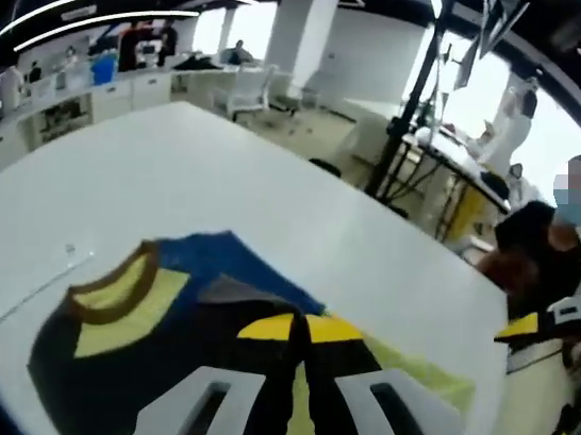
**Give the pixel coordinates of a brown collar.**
(109, 289)

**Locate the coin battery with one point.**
I'd need a view that shows the coin battery, and this one doesn't.

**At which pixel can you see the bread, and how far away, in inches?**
I can't spot any bread.

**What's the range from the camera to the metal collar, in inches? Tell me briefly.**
I'd need a view that shows the metal collar, and this one doesn't.

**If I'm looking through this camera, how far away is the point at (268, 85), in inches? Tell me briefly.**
82.2 inches.

